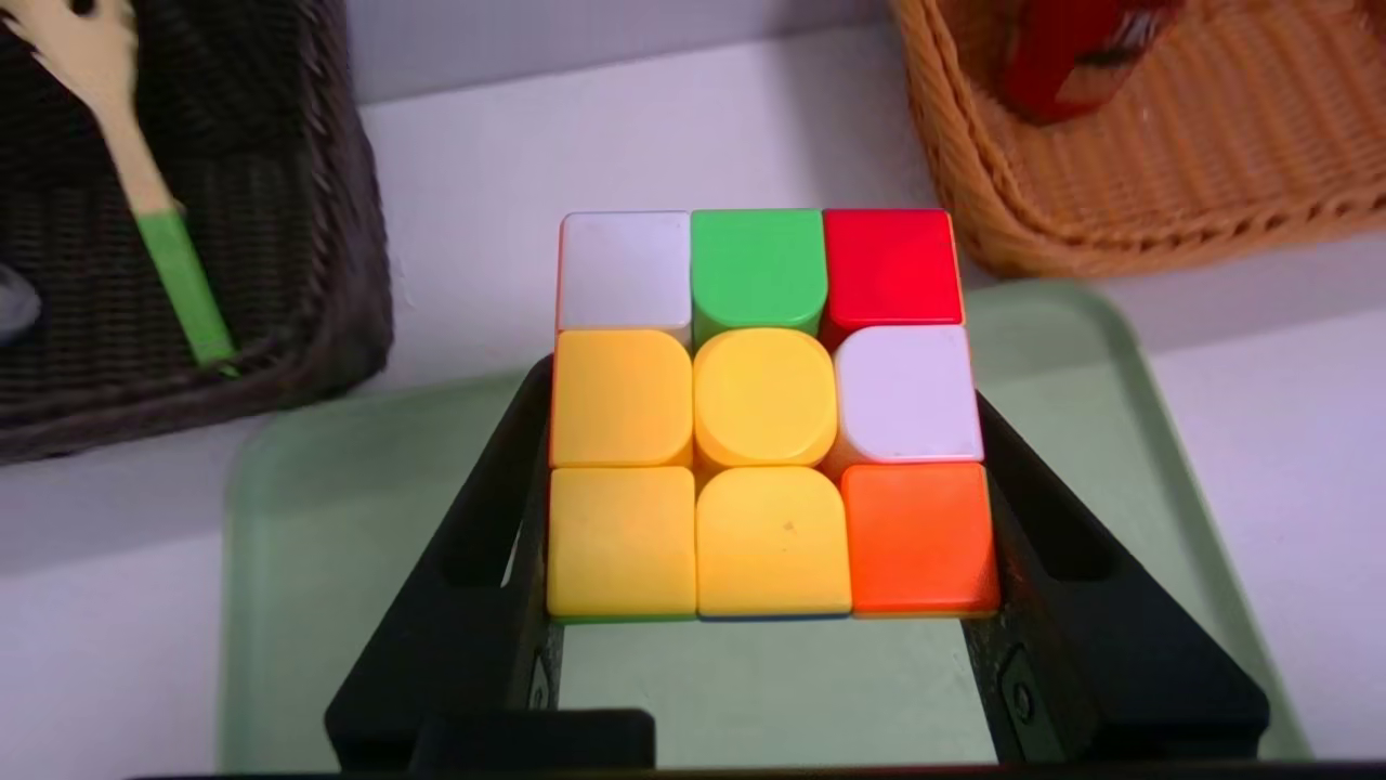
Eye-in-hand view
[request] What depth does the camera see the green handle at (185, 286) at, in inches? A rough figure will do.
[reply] ~10 in
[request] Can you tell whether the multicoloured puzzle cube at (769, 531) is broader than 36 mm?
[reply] yes
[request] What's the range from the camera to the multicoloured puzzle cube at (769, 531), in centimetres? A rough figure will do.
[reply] ~9 cm
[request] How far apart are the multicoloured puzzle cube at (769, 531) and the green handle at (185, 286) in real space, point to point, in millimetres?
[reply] ~268 mm
